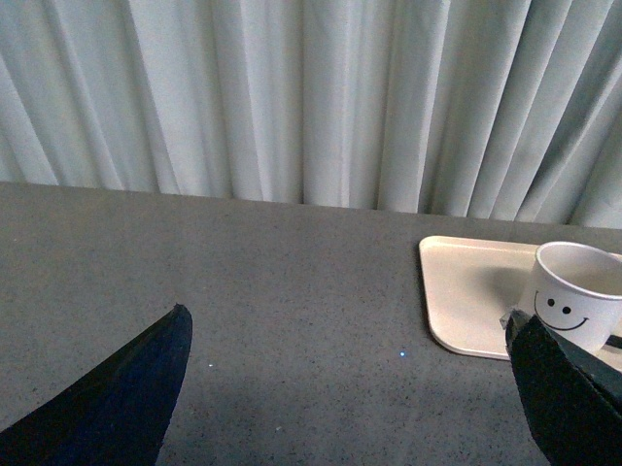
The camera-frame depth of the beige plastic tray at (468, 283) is 508 millimetres.
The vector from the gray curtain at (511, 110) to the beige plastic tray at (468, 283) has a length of 260 millimetres.
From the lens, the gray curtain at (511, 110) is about 551 millimetres away.
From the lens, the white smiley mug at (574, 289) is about 356 millimetres away.
